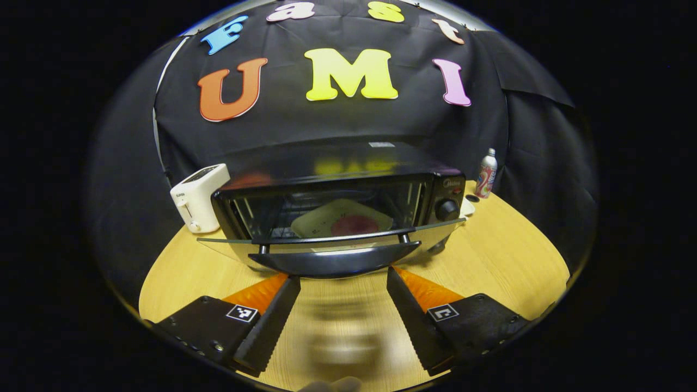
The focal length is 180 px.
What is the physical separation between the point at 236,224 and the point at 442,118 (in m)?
0.742

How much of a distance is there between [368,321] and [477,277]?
0.661 feet

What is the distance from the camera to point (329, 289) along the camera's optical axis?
9.24 inches

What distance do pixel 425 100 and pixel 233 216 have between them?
2.307 feet

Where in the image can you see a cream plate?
(318, 220)

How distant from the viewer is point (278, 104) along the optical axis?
0.454 metres

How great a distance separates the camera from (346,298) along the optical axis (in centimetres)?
21.8

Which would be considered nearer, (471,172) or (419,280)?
(419,280)

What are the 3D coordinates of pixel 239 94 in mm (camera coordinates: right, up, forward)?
(-371, 419, 403)

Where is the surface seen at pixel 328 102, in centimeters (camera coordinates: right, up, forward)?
(-6.1, 36.6, 47.9)

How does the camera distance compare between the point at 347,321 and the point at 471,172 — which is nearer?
the point at 347,321

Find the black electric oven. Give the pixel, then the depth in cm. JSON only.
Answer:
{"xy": [337, 179], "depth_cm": 17.0}

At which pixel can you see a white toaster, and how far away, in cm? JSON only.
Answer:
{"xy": [199, 196], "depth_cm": 29.7}

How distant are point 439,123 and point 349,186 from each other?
611 mm

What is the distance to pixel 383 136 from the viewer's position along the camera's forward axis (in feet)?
1.832

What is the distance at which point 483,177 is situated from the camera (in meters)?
0.410

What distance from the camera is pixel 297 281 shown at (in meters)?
0.133

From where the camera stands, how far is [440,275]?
9.21 inches

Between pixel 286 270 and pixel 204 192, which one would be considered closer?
pixel 286 270

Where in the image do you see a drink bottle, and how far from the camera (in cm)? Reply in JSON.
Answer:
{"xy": [485, 173], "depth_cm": 40.1}

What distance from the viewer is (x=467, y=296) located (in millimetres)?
184
